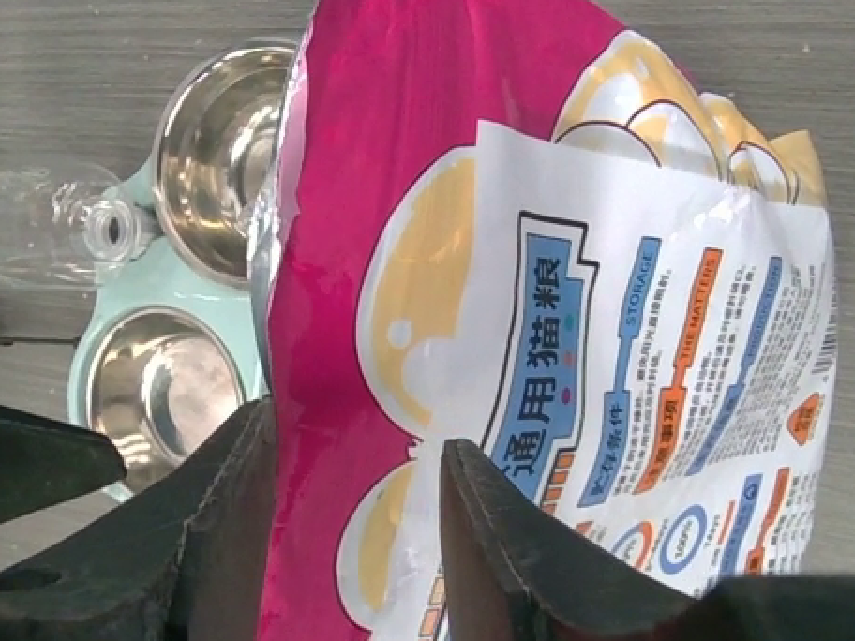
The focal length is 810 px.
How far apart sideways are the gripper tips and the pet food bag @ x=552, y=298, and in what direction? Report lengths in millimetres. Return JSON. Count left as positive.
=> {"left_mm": -41}
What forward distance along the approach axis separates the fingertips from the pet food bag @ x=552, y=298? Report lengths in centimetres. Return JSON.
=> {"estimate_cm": 4.0}
